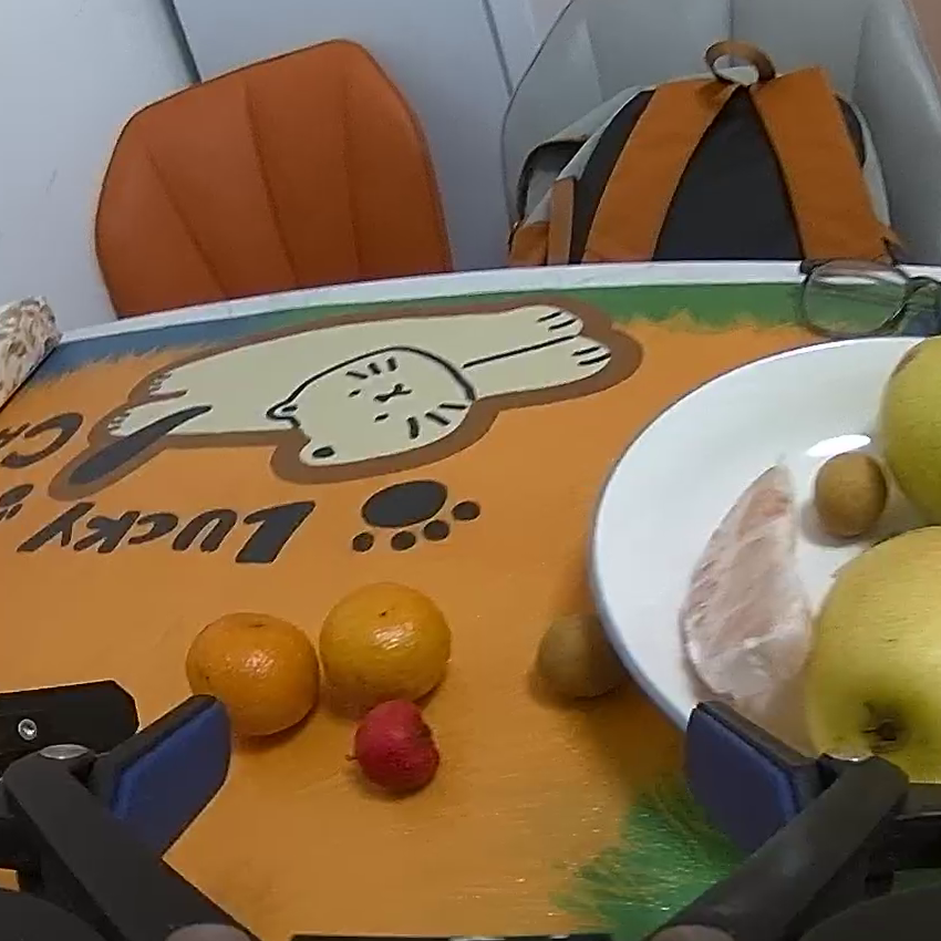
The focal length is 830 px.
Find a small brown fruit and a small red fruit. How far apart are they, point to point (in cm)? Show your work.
Small brown fruit: pixel (849, 485), depth ≈ 24.5 cm
Small red fruit: pixel (394, 745), depth ≈ 22.4 cm
Offset across the image ≈ 16.2 cm
Depth offset = 24.5 − 22.4 = 2.1 cm
Straight-line distance = √(offset across the image² + depth offset²) = √(16.2² + 2.1²) = 16.3 cm
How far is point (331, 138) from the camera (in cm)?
100.9
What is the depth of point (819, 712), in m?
0.166
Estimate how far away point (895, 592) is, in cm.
16.0
